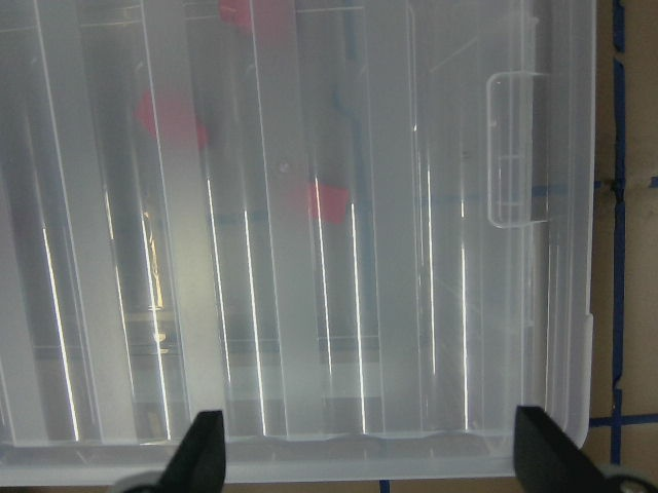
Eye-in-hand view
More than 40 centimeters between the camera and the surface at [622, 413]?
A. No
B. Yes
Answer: B
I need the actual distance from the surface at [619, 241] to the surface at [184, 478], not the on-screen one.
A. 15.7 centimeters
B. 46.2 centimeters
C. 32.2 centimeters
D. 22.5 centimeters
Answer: B
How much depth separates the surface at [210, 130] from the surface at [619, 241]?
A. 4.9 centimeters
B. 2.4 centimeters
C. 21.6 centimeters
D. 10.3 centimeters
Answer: D
